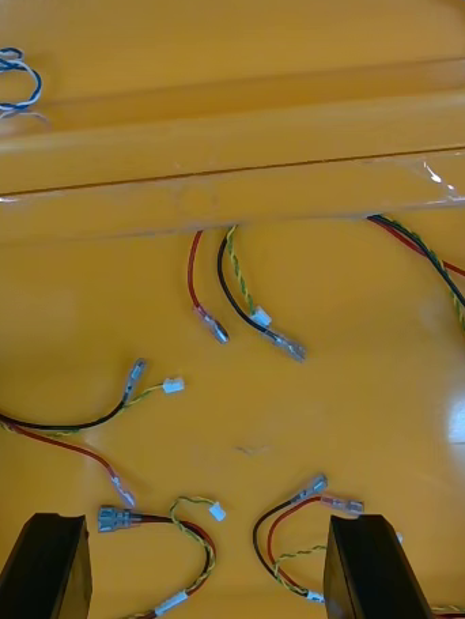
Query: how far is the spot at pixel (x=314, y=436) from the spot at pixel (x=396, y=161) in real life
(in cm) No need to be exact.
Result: 16 cm
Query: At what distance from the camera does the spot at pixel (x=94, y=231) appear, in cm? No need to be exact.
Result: 15 cm
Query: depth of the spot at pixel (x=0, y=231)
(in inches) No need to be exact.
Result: 6 in
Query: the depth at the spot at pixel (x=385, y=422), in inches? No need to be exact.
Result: 10 in
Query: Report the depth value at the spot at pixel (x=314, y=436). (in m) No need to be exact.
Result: 0.26 m
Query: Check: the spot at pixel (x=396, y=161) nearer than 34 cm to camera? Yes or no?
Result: Yes
